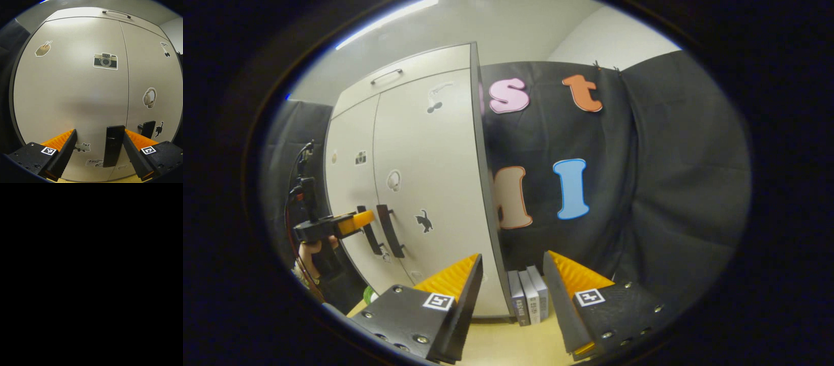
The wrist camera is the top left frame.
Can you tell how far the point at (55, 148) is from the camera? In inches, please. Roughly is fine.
The depth is 3 inches.

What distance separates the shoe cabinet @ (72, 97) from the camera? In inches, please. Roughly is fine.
I'd estimate 6 inches.

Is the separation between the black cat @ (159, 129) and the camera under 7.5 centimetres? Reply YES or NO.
NO

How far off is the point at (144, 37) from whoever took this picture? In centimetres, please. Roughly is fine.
About 18 centimetres.

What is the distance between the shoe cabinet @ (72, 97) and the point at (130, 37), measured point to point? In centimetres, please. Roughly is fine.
Roughly 23 centimetres in a straight line.

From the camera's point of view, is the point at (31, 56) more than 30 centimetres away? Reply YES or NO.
NO

